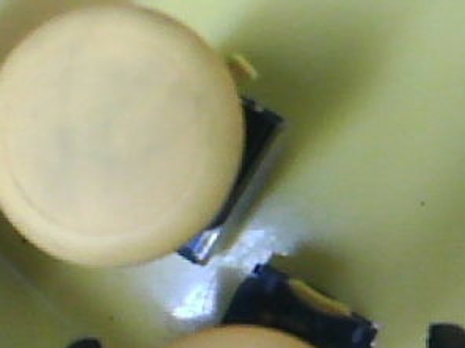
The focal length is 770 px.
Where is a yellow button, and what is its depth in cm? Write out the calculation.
Position in the image: (112, 121)
Edge pixels: (112, 7), (112, 264)
Apparent size = 264 - 7 = 257 px
Real size ~ 3.9 cm
Distance = focal length * real size / apparent size = 770 * 3.9 / 257 = 11.7 cm
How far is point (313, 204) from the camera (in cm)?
18.4
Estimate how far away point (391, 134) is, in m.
0.183
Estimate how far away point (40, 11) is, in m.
0.171
